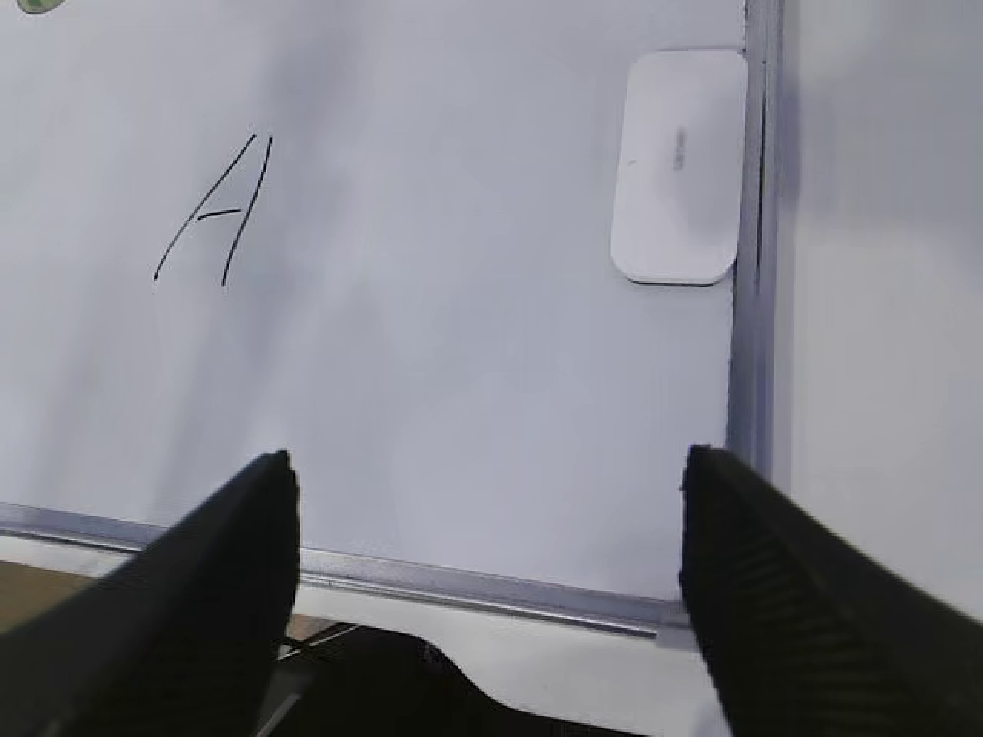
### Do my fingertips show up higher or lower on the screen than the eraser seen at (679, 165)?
lower

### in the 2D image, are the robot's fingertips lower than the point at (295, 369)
yes

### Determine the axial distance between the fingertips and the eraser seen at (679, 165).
280 millimeters

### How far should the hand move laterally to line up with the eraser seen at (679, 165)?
right: 102 millimeters

